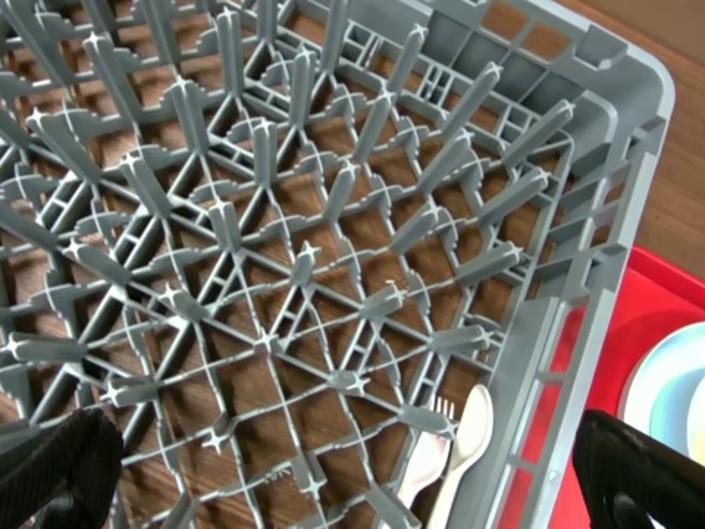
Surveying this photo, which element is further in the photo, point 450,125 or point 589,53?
point 450,125

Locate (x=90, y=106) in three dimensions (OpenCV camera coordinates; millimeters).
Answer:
(-192, -115, 344)

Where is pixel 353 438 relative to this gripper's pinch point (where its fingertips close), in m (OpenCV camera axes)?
(0.002, 0.081, 0.219)

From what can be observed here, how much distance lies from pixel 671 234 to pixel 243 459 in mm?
389

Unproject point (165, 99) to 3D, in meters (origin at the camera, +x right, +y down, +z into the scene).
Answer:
(-0.130, -0.115, 0.329)

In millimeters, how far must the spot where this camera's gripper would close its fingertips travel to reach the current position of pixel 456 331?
224

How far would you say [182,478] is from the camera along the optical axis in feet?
0.961

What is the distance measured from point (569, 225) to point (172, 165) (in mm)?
285

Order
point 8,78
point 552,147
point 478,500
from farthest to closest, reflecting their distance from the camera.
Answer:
point 552,147 → point 8,78 → point 478,500

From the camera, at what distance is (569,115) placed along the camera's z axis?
319 mm

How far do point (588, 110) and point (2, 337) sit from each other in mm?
437

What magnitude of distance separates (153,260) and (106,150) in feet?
0.324

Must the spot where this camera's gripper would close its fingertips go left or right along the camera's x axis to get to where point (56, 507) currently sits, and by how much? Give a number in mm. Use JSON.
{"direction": "left", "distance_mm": 49}

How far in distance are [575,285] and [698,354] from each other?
15.9cm

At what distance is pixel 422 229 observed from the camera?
326mm

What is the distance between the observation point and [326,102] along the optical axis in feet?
1.210

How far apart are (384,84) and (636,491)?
1.122ft

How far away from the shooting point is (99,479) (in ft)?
0.289

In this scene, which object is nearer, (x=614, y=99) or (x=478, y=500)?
(x=478, y=500)

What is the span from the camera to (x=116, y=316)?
309 millimetres

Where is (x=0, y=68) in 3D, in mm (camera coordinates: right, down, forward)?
(-248, -138, 330)

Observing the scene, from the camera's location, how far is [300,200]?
1.155 feet

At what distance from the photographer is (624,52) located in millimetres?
310

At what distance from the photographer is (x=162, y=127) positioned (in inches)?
13.78

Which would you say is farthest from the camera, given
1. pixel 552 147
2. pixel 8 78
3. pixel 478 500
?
pixel 552 147

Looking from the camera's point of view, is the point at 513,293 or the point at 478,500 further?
the point at 513,293

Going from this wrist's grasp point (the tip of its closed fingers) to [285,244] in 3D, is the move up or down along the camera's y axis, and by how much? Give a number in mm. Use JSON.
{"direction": "up", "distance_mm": 48}
